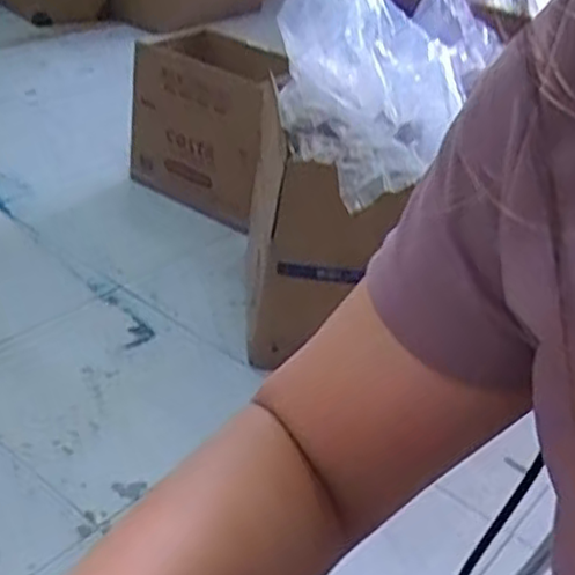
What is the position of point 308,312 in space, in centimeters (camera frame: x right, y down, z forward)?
(3.7, 4.6, 147.9)

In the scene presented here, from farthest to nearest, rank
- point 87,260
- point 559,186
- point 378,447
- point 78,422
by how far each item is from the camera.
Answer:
1. point 87,260
2. point 78,422
3. point 378,447
4. point 559,186

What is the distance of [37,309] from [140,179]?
59.5 centimetres

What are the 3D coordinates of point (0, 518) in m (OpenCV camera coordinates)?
(-0.423, 0.342, 1.177)

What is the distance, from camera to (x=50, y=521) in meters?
1.187

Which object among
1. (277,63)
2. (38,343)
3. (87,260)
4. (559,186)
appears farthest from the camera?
(277,63)

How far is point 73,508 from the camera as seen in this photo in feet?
3.978

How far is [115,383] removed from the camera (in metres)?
1.479

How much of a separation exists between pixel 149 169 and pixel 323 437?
1799mm

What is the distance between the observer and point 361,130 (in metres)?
1.403

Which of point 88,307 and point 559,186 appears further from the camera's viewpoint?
point 88,307

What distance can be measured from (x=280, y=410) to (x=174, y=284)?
141.9 centimetres

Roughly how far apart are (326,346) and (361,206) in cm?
98.2

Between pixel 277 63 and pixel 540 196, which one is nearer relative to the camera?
pixel 540 196

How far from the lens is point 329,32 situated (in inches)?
57.72

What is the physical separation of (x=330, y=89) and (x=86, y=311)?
65.1cm

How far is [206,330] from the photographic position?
1.619 m

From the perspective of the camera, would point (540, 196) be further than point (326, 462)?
No

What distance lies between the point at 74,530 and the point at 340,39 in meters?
0.941

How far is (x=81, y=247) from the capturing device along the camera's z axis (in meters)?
1.804

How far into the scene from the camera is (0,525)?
1167 mm

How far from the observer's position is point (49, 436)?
1.335 m

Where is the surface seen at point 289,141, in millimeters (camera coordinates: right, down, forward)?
(3, -249, 1408)
